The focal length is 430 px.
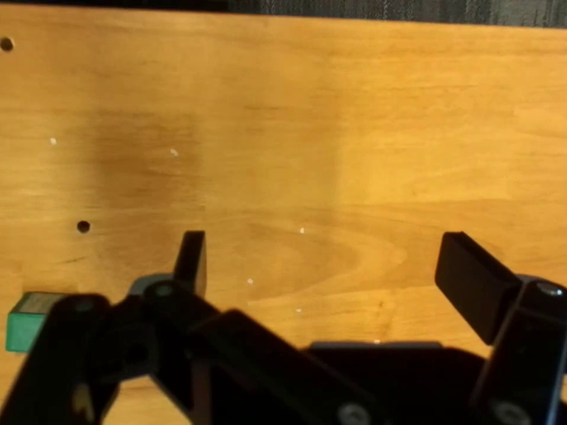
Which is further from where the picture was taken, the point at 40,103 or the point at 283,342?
the point at 40,103

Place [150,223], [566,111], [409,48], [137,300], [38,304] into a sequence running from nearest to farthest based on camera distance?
[137,300] < [38,304] < [150,223] < [409,48] < [566,111]

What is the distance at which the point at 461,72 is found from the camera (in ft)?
1.23

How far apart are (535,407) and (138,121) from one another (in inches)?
11.71

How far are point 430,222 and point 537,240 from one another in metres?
0.11

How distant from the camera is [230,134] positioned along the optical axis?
0.33 metres

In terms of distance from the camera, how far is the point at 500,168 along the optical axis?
39.8cm

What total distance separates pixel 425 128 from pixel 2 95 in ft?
1.06

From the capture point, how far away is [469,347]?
1.366 feet

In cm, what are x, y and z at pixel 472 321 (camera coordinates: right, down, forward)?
(6.0, 3.5, 14.3)

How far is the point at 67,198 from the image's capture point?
0.30 meters

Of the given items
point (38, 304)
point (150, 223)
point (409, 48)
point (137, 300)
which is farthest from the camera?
point (409, 48)

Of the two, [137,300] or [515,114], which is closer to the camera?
[137,300]

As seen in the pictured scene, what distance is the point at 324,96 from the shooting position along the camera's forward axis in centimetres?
34.7

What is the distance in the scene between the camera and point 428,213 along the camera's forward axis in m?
0.39

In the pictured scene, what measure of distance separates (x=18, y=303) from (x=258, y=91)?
0.752 feet

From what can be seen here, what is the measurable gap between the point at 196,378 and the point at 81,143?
259 mm

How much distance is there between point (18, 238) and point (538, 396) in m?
0.32

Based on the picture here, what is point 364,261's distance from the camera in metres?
0.38

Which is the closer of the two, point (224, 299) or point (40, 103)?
point (40, 103)

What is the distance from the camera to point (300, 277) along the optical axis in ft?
1.18

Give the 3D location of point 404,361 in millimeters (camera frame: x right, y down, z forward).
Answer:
(25, 31, 93)

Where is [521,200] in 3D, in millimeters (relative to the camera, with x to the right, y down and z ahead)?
(213, -10, 408)
